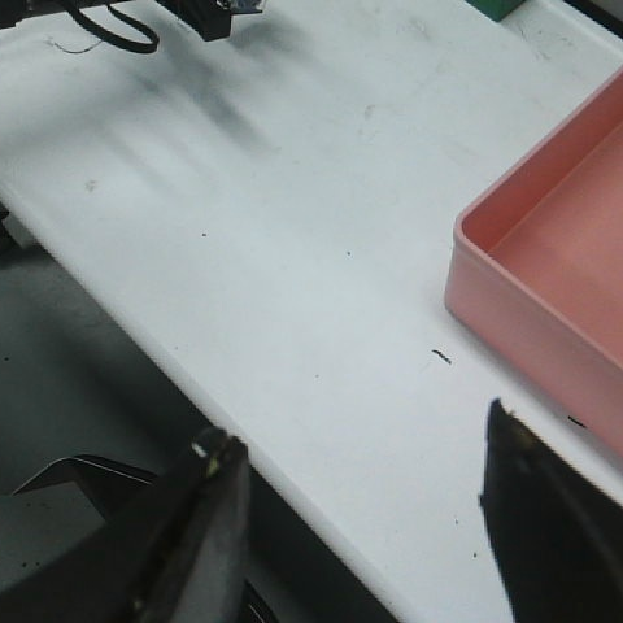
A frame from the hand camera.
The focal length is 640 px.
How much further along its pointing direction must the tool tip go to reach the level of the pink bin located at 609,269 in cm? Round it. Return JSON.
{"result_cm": 35}
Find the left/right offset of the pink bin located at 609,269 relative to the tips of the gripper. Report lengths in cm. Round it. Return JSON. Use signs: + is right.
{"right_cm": 18}
